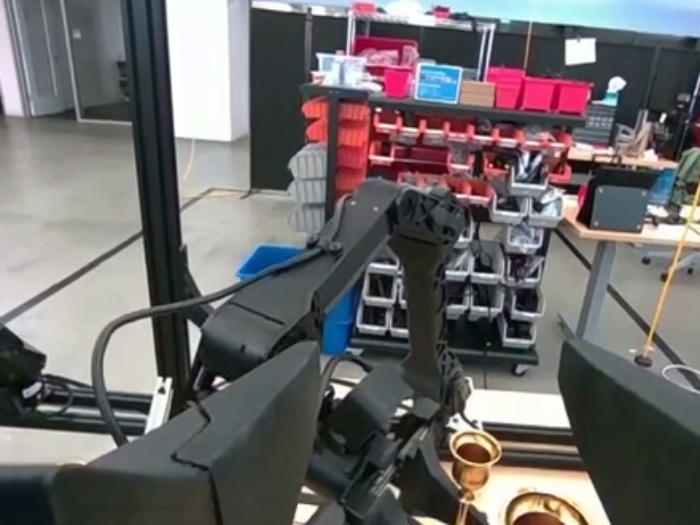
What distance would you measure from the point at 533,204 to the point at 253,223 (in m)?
2.635

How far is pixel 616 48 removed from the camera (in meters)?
4.528

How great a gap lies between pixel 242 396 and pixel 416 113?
2.222 metres

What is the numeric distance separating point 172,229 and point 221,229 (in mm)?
3546

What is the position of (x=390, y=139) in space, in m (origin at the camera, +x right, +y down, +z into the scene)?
(0.182, -0.540, 2.252)

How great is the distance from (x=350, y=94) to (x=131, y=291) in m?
1.673

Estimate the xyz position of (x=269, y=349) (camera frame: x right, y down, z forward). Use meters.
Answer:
(-0.052, 0.057, 0.343)

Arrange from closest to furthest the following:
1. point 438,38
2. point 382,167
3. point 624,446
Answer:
1. point 624,446
2. point 382,167
3. point 438,38

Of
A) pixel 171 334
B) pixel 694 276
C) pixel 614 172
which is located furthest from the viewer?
pixel 694 276

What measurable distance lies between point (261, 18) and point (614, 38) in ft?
10.415

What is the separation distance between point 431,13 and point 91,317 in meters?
3.454

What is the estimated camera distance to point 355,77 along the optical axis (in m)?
2.611

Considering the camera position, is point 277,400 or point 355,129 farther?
point 355,129

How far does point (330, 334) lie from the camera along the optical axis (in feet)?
7.799

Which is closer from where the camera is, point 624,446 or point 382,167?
point 624,446

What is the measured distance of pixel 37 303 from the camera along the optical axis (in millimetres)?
2837

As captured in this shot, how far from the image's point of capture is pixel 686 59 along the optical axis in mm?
4467

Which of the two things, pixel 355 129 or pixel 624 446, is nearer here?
pixel 624 446

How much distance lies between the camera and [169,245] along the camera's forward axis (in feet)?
2.110

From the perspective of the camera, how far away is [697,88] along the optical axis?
14.497ft

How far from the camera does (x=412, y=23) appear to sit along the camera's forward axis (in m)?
4.253

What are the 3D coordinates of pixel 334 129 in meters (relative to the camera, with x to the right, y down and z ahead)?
(-0.071, -0.670, 2.612)

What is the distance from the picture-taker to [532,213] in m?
2.175
